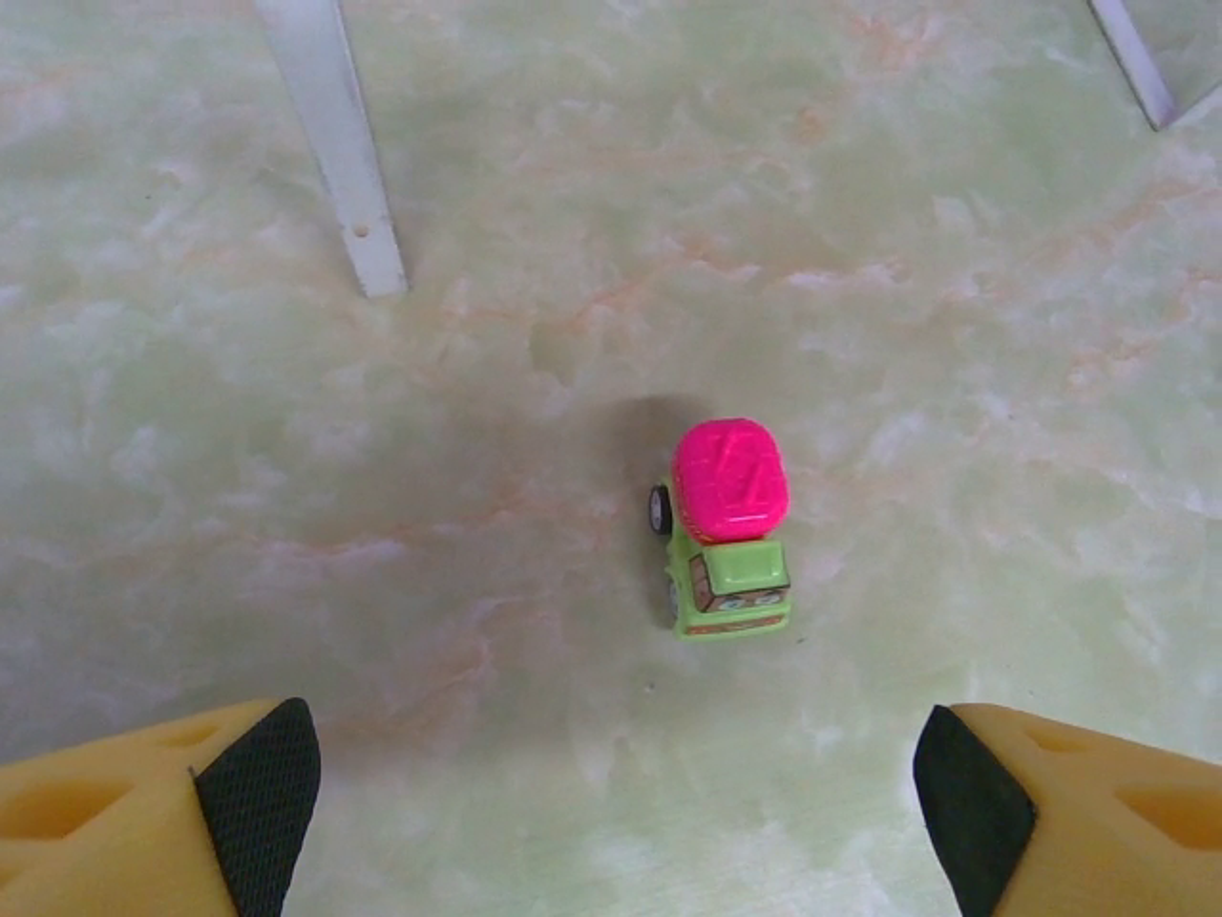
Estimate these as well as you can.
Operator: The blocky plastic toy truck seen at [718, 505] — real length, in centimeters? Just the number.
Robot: 5.3
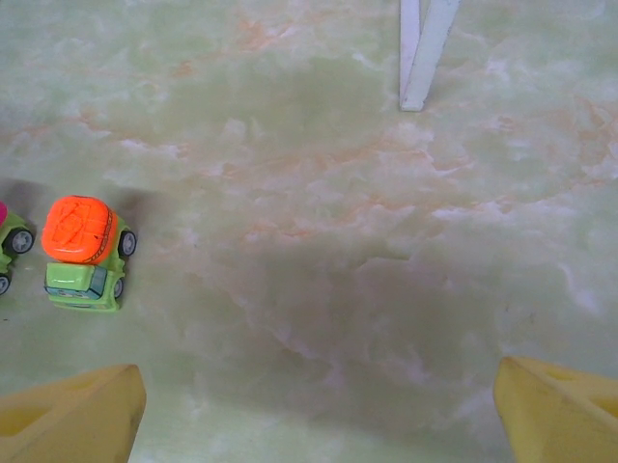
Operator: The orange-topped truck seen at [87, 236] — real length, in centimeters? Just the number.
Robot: 5.3
